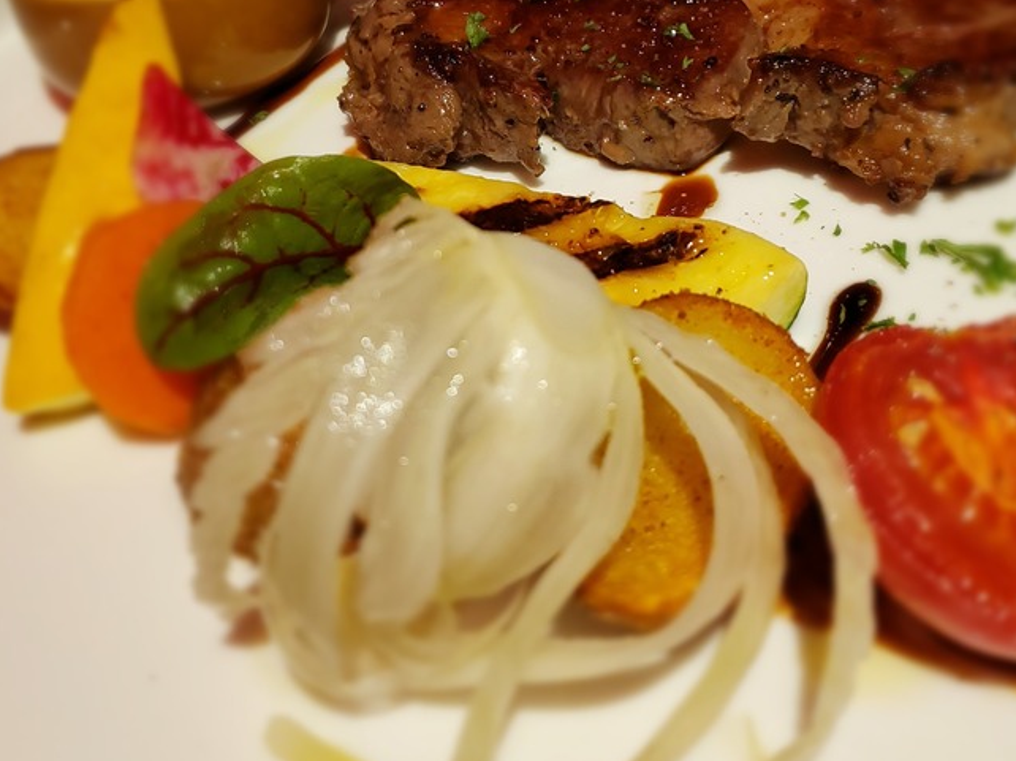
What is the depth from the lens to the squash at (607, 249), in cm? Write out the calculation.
Opposite edges: (420, 198), (807, 273)
True size across the line of sight ≈ 5.8 cm
Size in the image = √((807 − 420)² + (273 − 198)²) = 394 px
Focal length ≈ 1280 px
Depth = focal length × true size ÷ size in the image = 1280 × 5.8 ÷ 394 = 18.8 cm
